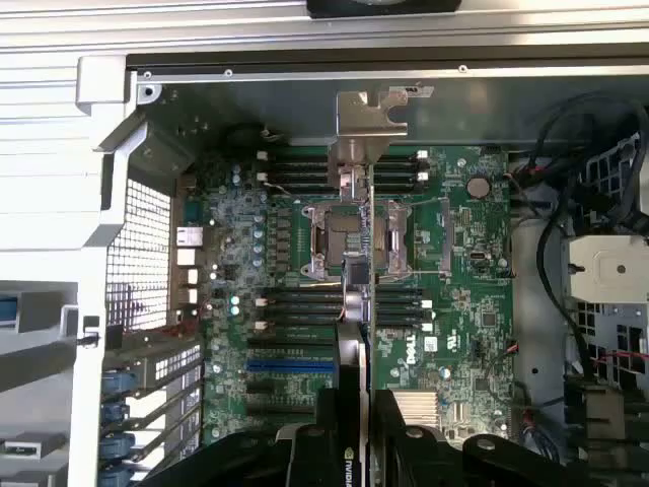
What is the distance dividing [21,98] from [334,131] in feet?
1.156

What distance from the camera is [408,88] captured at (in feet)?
0.867

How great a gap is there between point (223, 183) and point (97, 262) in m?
0.174

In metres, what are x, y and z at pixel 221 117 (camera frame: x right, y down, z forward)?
(-0.082, -0.105, 0.319)

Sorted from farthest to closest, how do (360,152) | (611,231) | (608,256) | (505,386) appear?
(505,386) > (611,231) > (608,256) > (360,152)

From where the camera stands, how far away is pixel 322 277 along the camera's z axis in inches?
14.59

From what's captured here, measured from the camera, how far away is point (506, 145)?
1.203ft

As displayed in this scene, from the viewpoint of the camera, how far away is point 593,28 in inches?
15.08

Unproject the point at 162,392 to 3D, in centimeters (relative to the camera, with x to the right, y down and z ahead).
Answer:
(-11.9, 10.7, 29.4)

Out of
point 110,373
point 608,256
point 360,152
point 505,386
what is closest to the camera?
point 360,152

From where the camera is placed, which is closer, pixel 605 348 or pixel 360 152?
pixel 360 152

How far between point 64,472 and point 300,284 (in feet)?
0.914

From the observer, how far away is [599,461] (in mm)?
270

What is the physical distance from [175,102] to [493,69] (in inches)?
8.14

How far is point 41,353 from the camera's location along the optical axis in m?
0.371

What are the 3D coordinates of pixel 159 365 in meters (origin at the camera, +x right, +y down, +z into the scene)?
(-0.118, 0.085, 0.286)

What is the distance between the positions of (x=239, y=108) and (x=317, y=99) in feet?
0.203

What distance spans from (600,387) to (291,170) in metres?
0.302

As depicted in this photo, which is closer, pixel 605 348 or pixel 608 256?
pixel 608 256

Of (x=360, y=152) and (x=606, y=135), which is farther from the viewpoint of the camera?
(x=606, y=135)

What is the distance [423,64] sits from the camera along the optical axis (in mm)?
227

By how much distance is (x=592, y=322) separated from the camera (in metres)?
0.332

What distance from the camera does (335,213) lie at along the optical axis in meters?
0.375
